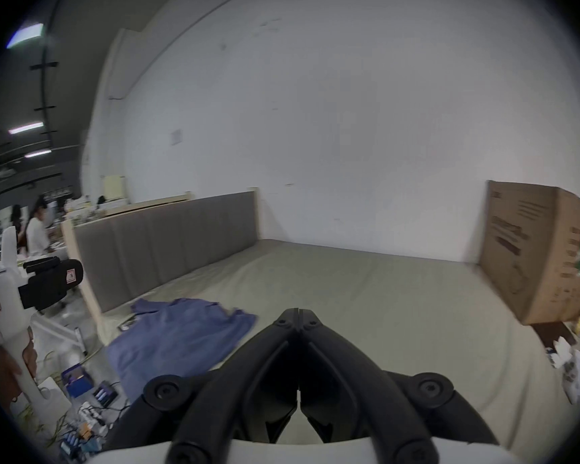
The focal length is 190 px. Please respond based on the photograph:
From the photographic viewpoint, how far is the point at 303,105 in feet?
3.483

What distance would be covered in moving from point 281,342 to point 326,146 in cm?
117.0

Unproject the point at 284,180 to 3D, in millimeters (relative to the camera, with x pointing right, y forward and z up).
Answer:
(-35, 1262, 351)

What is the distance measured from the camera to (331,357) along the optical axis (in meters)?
0.066

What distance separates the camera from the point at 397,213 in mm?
980

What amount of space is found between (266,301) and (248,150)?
111.9 cm

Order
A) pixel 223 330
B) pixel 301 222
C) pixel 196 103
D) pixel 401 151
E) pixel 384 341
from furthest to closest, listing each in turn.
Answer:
pixel 196 103, pixel 301 222, pixel 401 151, pixel 223 330, pixel 384 341

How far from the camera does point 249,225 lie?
1.294 m

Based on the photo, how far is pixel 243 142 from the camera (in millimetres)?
1334

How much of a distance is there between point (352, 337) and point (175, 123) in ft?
7.840

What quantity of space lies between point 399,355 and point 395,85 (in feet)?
4.156

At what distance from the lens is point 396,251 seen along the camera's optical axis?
1.024 meters

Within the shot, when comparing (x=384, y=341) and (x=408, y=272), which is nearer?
(x=384, y=341)

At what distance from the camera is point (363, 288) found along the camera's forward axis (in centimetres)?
70.0

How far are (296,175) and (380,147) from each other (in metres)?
0.552

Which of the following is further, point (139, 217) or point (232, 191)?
point (232, 191)

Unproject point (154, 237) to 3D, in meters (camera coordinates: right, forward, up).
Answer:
(-0.592, 0.704, -0.026)

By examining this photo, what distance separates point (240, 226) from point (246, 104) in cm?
93.8

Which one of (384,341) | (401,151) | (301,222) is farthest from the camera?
(301,222)

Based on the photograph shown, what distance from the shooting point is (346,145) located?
1.020 metres

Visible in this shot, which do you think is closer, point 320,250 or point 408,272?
point 408,272

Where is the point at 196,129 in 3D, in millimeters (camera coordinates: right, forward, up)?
(-901, 1522, 971)

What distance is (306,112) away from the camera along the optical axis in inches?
42.05
